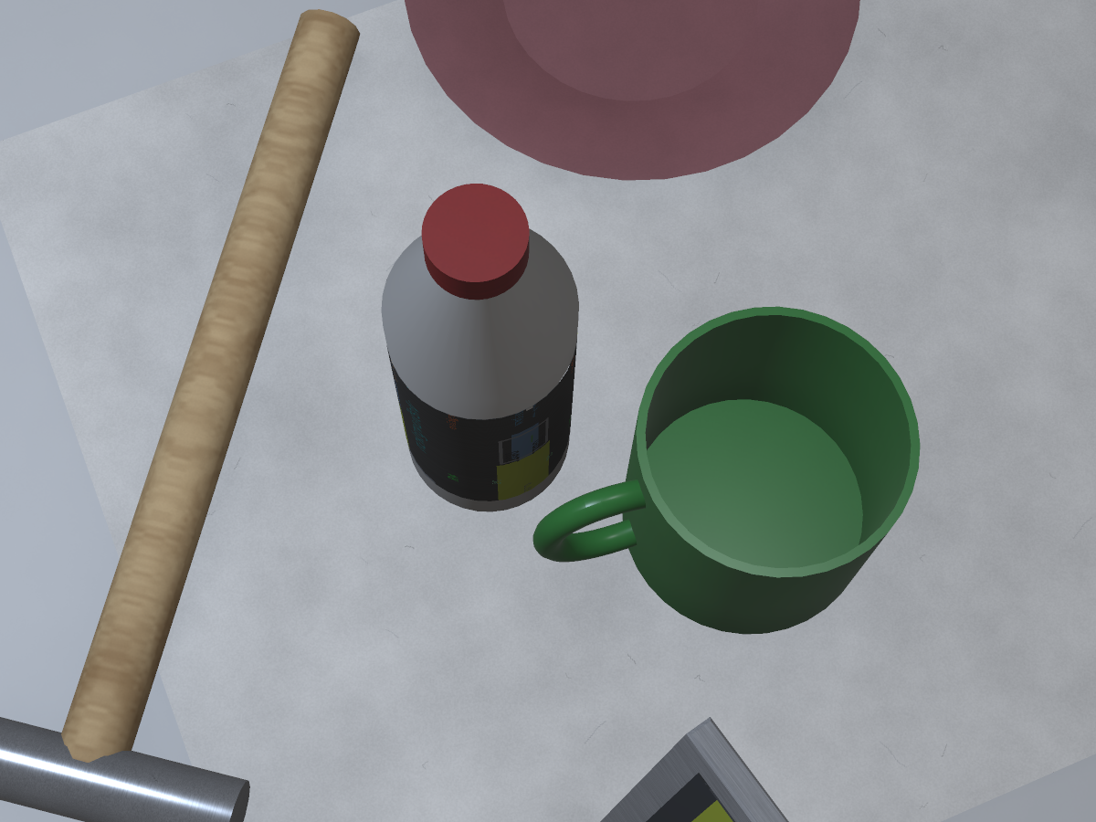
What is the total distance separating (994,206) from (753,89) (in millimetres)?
105

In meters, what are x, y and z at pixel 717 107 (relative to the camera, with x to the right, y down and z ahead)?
(0.067, -0.120, 0.705)

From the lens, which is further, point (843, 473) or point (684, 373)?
point (843, 473)

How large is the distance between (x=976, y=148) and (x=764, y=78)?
0.292 ft

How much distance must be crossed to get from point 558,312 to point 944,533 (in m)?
0.205

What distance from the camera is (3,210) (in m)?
0.699

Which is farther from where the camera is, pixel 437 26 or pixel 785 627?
pixel 437 26

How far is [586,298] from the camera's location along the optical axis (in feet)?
2.264

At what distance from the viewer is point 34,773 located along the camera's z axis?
1.985ft

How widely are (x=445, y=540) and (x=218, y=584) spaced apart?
0.276 feet

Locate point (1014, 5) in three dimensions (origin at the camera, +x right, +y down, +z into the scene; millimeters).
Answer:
(191, -166, 733)

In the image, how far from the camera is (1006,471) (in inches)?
26.38

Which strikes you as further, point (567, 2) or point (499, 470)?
point (567, 2)

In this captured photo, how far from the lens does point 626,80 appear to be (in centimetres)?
71.6

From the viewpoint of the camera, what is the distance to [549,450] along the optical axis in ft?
2.042

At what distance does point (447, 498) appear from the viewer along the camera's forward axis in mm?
659

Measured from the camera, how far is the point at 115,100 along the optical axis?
716 millimetres
